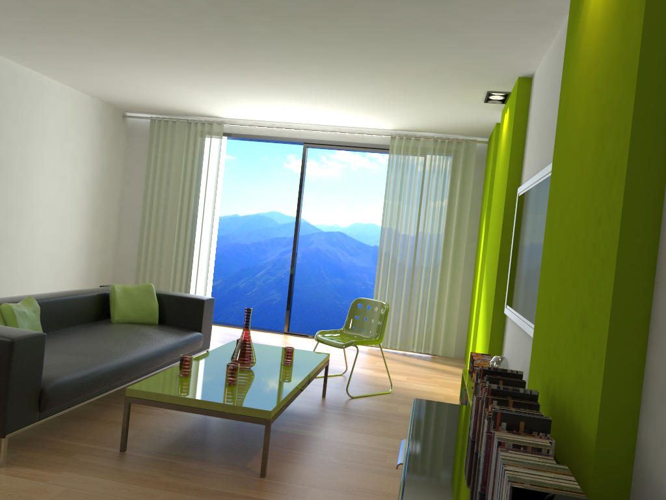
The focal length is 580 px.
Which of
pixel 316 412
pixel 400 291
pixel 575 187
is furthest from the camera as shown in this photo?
pixel 400 291

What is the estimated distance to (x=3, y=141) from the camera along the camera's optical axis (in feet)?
18.2

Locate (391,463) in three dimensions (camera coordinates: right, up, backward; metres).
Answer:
(0.34, -1.23, -3.33)

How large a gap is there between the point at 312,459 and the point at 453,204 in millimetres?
4246

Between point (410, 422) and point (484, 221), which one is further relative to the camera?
point (484, 221)

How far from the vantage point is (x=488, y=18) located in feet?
11.1

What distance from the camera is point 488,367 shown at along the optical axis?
2233 mm

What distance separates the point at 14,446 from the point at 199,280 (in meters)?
4.37

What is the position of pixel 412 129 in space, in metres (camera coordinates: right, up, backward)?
(0.92, 1.41, -6.74)

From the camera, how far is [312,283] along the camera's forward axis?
13477 millimetres

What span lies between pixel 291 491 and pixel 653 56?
2.38m

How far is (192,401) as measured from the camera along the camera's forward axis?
3.02 m

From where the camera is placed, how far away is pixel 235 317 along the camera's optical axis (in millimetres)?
13315

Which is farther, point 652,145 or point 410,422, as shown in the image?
point 410,422

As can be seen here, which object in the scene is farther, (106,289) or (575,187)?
(106,289)

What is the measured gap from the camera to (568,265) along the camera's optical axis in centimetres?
212

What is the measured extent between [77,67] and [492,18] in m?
4.01

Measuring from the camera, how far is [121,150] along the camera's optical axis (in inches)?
298

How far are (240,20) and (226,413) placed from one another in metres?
2.52

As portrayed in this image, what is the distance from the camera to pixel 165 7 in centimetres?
375

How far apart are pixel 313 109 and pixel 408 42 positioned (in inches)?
96.7

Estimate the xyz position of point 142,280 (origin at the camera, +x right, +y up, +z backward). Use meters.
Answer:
(-2.48, -0.39, -7.49)

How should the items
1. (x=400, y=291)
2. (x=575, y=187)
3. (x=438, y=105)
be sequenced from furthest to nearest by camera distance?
(x=400, y=291) > (x=438, y=105) > (x=575, y=187)
